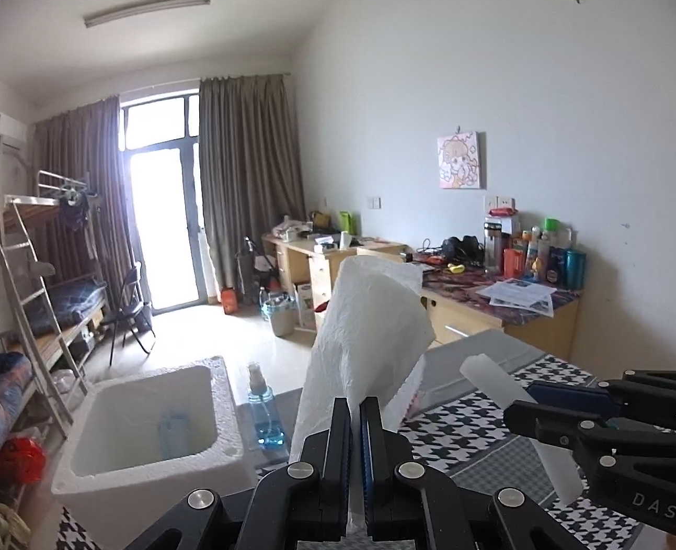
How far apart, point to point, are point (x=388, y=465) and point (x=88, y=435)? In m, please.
0.29 m
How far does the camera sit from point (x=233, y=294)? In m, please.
3.29 m
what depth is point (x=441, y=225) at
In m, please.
1.77 m
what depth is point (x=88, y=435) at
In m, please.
0.21 m
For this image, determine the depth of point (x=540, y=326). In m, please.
0.83 m
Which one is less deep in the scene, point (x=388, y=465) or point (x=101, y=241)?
point (x=388, y=465)
